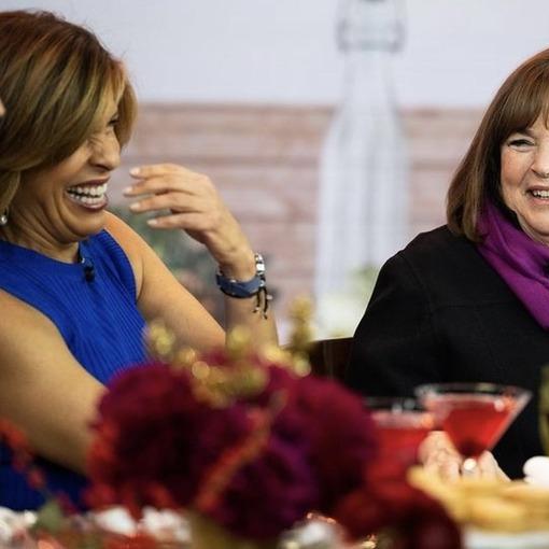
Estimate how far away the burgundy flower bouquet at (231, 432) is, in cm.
383.4
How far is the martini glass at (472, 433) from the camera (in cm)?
427.1
